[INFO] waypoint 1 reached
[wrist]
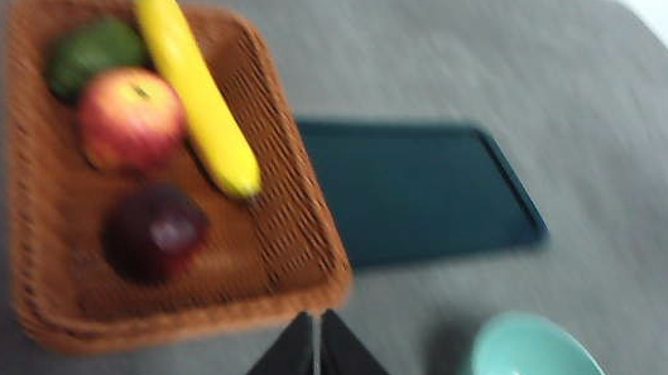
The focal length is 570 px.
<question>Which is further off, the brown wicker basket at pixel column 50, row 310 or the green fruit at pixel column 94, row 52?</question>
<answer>green fruit</answer>
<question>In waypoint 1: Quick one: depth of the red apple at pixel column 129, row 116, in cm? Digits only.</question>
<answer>37.4</answer>
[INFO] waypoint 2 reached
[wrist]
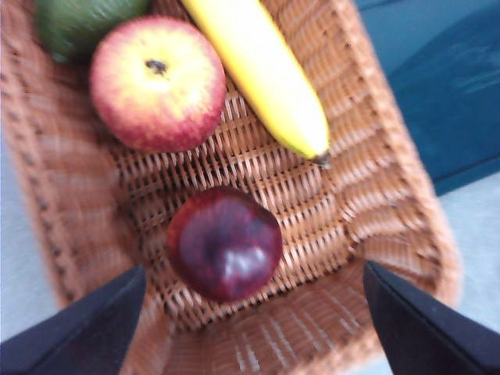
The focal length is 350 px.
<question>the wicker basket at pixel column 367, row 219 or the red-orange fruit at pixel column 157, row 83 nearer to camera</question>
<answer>red-orange fruit</answer>
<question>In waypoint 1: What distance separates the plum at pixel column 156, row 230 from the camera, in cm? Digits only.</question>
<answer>33.9</answer>
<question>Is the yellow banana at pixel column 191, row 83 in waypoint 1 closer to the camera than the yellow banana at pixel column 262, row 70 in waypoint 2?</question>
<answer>no</answer>
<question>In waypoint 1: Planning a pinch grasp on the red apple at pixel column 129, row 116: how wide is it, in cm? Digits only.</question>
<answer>6.8</answer>
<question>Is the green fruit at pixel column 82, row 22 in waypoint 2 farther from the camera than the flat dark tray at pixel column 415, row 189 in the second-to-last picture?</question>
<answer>no</answer>
